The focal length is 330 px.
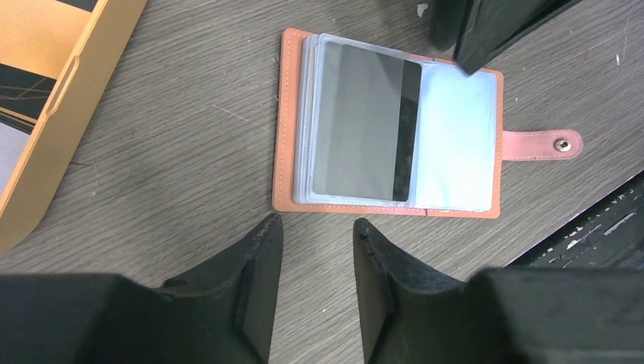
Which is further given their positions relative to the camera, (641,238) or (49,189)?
(641,238)

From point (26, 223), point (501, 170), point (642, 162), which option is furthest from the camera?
point (642, 162)

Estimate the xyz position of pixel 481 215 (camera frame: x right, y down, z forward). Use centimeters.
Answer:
(11.2, 2.2, 22.9)

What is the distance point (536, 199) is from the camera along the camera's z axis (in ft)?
0.808

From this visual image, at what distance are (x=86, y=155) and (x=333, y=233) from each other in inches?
5.47

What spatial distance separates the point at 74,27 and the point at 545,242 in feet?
1.076

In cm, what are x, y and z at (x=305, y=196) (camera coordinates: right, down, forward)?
(-0.9, 0.6, 18.2)

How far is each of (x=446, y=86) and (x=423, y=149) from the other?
4.4 cm

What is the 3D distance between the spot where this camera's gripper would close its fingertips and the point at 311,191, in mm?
35

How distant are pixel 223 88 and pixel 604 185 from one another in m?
0.303

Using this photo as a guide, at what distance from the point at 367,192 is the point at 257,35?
0.110 metres

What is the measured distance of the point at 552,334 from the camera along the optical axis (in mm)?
30

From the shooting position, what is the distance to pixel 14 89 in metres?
0.147

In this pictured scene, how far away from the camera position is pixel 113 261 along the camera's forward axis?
16.8 centimetres

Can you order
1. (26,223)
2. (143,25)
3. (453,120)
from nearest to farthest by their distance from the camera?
1. (26,223)
2. (143,25)
3. (453,120)

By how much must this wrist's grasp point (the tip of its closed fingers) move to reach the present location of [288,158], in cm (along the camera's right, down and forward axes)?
(-1.7, -3.2, 4.0)

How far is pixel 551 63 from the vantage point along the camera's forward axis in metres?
0.248

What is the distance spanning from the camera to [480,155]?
0.220 meters

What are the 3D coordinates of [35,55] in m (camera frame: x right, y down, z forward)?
(-0.131, -0.059, 0.149)

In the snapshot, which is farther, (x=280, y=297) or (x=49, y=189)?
(x=280, y=297)

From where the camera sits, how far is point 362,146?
192 mm

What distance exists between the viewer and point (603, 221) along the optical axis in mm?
266

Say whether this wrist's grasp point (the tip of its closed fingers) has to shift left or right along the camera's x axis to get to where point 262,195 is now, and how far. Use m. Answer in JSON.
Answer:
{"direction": "left", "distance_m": 0.032}

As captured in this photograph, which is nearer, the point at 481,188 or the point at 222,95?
the point at 222,95

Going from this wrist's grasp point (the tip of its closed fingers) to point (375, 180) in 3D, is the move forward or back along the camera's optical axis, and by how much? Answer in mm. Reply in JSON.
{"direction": "forward", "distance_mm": 45}

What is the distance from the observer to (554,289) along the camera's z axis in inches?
1.31

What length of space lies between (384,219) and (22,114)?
0.195 meters
